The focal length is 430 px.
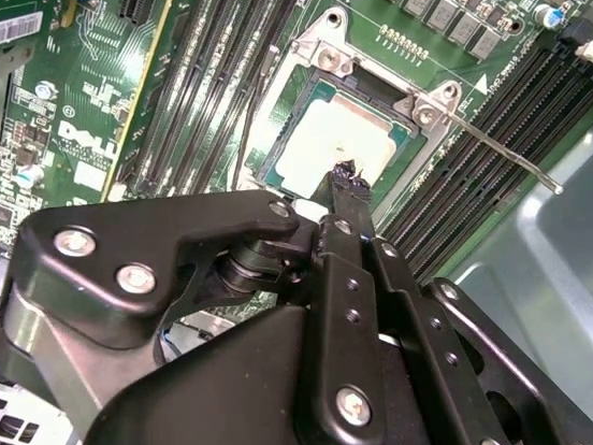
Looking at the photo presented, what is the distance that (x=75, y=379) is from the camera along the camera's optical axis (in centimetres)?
6.3

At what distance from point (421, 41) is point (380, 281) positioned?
0.104 metres

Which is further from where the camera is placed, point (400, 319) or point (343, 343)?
point (400, 319)

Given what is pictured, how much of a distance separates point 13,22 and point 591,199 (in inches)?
8.52

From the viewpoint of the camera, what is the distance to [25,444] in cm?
23.0

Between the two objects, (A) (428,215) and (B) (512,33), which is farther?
(A) (428,215)

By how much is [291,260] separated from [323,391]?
0.052m

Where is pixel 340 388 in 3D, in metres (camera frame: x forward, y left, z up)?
(0.065, -0.007, -0.025)

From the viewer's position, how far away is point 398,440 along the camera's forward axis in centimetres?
6.9

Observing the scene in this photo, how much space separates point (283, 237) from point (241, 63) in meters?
0.092

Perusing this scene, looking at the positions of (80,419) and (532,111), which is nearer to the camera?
(80,419)

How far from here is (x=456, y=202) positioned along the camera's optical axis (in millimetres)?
202

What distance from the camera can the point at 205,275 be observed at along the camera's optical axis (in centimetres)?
10.5

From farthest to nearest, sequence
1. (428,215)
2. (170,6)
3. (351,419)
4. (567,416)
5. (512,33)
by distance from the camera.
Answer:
1. (428,215)
2. (512,33)
3. (170,6)
4. (567,416)
5. (351,419)

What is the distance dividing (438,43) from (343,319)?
0.426 feet

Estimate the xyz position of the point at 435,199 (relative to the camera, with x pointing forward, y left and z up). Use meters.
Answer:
(0.201, -0.066, 0.011)

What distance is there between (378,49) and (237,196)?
0.314 ft

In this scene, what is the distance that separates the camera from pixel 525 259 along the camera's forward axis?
0.605ft

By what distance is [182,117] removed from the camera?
183 mm

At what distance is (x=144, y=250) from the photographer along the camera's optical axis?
0.252 feet

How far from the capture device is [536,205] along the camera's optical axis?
196mm

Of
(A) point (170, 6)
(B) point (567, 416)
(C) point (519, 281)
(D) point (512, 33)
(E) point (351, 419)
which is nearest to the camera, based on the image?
(E) point (351, 419)

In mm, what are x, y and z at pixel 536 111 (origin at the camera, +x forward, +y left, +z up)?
(175, -101, 47)
